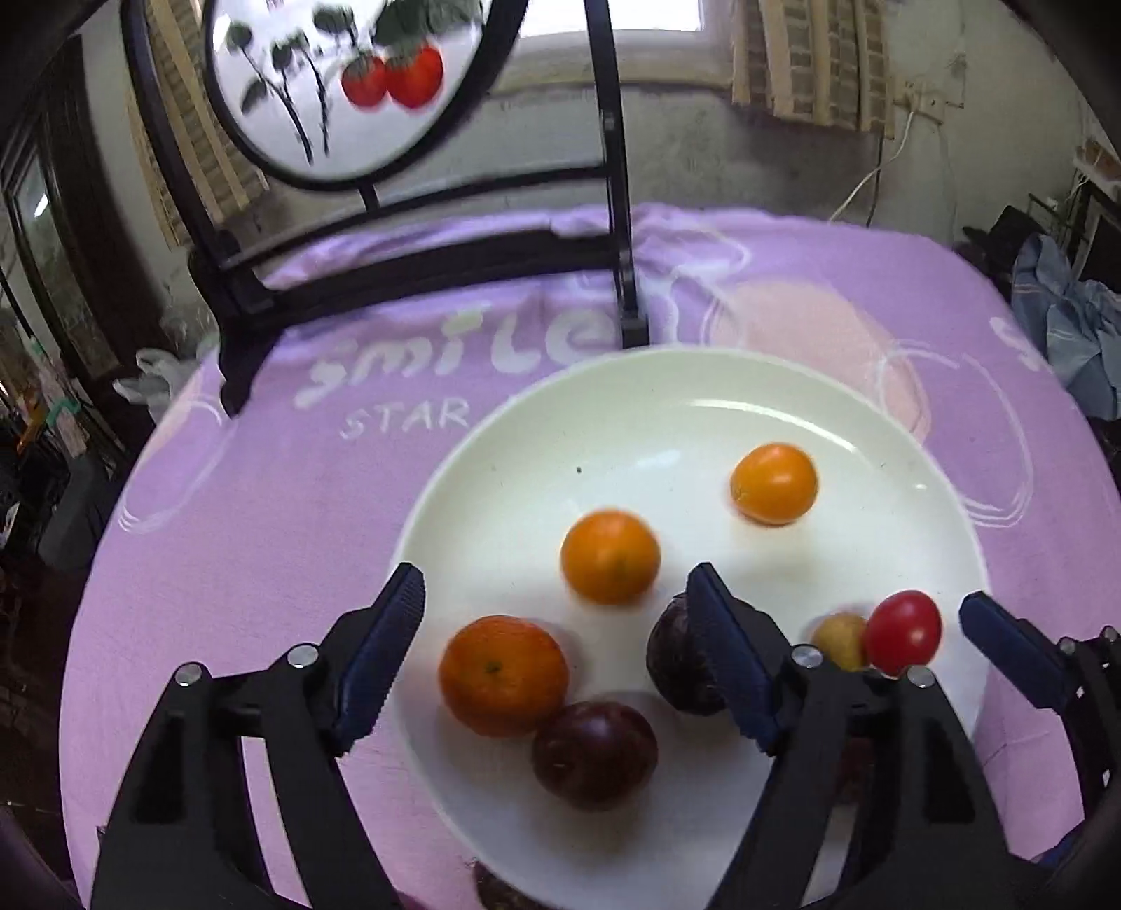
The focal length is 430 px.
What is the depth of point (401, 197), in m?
0.240
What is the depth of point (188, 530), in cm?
22.1
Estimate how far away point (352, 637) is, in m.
0.078
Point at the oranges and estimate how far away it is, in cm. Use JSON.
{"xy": [610, 557], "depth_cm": 14.8}
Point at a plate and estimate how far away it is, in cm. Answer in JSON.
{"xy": [911, 449], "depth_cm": 15.8}
